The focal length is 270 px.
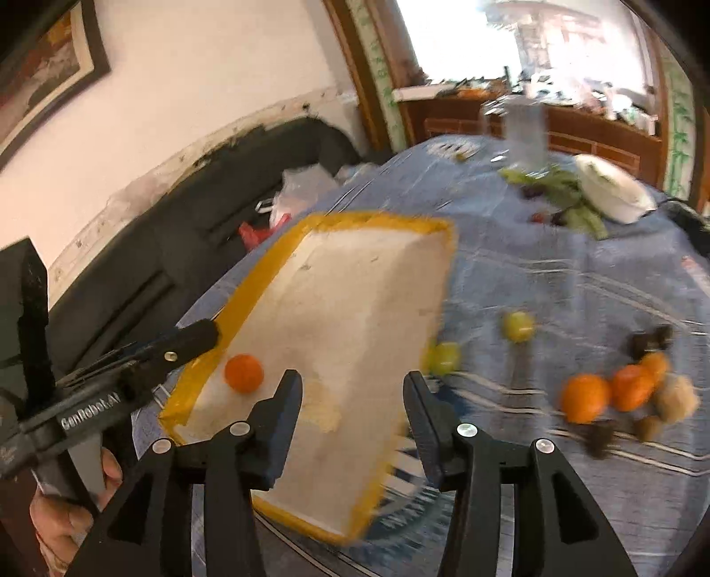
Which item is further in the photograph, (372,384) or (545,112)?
(545,112)

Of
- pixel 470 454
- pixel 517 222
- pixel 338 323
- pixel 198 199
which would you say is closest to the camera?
pixel 470 454

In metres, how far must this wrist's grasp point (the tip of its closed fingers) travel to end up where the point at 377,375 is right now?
0.08

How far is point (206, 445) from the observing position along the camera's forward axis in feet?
0.22

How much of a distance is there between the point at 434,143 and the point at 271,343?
57.7 centimetres

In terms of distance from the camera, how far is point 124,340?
0.74 m

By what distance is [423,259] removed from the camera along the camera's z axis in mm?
276

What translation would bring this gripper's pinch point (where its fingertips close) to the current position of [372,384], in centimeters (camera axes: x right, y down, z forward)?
(1.5, 2.2, 7.1)

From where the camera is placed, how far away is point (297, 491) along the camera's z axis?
0.506ft

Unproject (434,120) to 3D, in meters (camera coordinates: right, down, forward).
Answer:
(0.383, -0.850, 0.990)

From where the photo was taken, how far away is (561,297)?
0.617ft

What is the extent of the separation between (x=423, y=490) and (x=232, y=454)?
13.0 cm

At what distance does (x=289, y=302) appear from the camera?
29.0cm

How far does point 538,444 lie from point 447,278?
193 mm

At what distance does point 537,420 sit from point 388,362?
4.76 inches

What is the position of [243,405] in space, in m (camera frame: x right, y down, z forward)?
(-0.094, 0.087, 0.214)

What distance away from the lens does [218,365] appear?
9.80 inches

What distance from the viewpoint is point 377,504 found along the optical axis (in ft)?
0.45

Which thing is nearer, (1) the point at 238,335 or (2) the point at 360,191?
(1) the point at 238,335

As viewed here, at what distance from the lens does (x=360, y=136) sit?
1495 millimetres

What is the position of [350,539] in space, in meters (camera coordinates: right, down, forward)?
(0.000, 0.144, 0.123)

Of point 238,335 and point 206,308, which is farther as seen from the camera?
point 206,308

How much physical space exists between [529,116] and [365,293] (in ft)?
1.28

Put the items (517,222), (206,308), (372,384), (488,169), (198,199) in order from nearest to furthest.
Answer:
(372,384) < (517,222) < (206,308) < (488,169) < (198,199)

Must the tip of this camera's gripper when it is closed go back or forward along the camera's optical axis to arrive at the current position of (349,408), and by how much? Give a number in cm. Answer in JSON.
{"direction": "forward", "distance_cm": 6.2}

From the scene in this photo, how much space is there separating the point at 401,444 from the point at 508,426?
7.2 cm

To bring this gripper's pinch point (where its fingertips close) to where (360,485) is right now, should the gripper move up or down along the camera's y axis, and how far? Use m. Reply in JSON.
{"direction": "down", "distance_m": 0.080}
